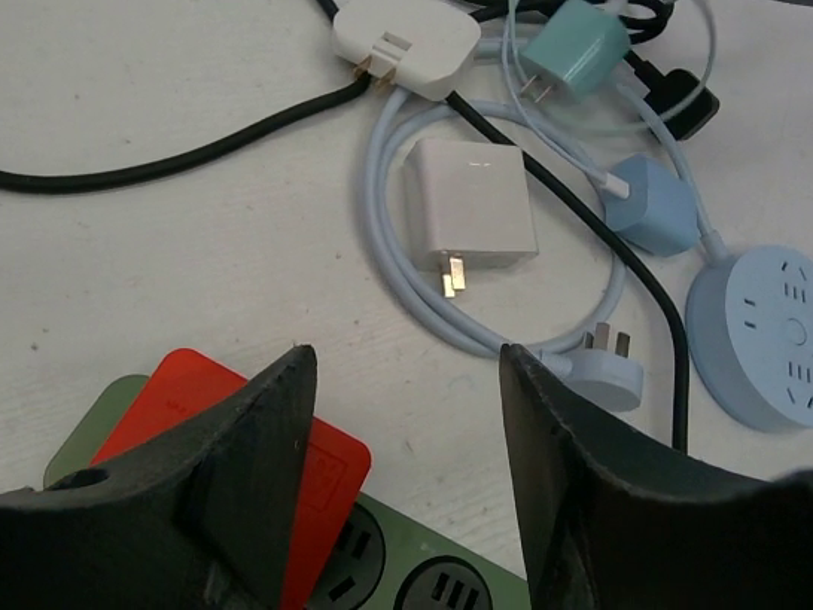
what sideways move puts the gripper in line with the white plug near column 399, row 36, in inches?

0.4 inches left to line up with the white plug near column 399, row 36.

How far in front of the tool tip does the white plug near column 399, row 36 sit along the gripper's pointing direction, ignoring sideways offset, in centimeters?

That'd be 18.2 centimeters.

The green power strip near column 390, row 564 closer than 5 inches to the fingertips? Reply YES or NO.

YES

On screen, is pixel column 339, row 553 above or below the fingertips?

In the image, pixel column 339, row 553 is below the fingertips.

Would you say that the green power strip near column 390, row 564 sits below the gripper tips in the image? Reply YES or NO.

YES.

